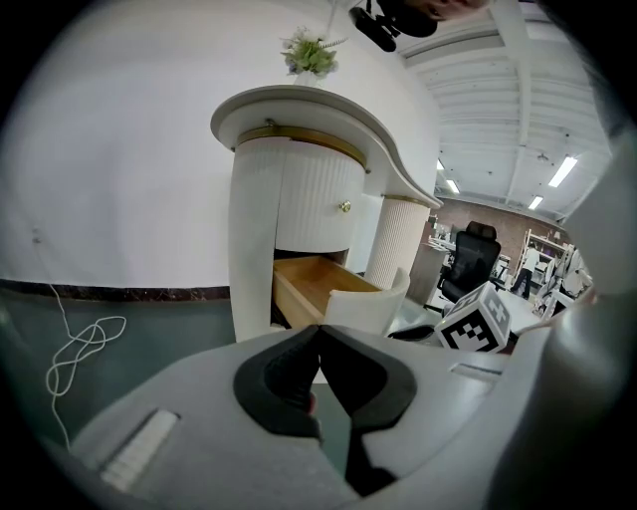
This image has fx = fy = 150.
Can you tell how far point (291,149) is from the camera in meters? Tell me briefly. Along the camera's viewing axis, point (291,149) is 0.256 m out.
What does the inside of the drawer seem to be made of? It seems to be made of light-coloured wood.
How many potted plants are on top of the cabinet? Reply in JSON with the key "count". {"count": 1}
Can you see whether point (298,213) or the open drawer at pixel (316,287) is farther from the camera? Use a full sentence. As for point (298,213) and the open drawer at pixel (316,287), the farther away is the open drawer at pixel (316,287).
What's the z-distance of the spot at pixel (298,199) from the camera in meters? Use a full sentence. Seen from the camera, the spot at pixel (298,199) lies at a depth of 0.289 m.
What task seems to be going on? Opening or closing a drawer
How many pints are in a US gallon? There are 8 pints in a US gallon.
